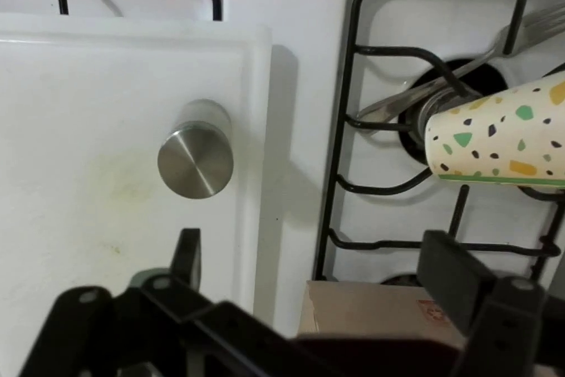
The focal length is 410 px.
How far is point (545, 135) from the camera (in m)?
0.27
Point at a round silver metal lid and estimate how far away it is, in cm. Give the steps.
Pixel: (195, 157)
Edge pixels: (170, 188), (223, 134)
Span in the image = √((223 − 170)² + (188 − 134)²) = 76 px
Real span ≈ 4.5 cm
Distance from the camera = focal length × real span ÷ span in the image = 410 × 4.5 ÷ 76 = 24.3 cm
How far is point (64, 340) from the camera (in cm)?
9.1
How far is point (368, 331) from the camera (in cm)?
33.9
